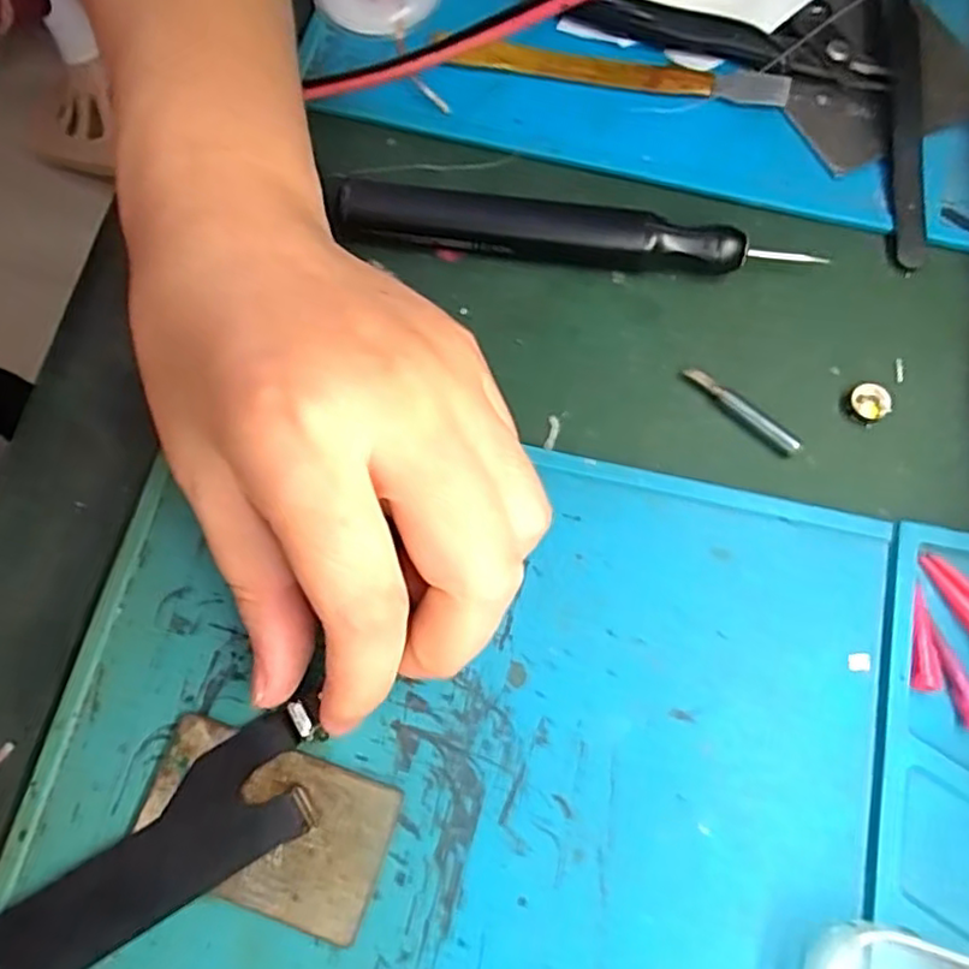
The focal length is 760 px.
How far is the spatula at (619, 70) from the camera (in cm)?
25.7
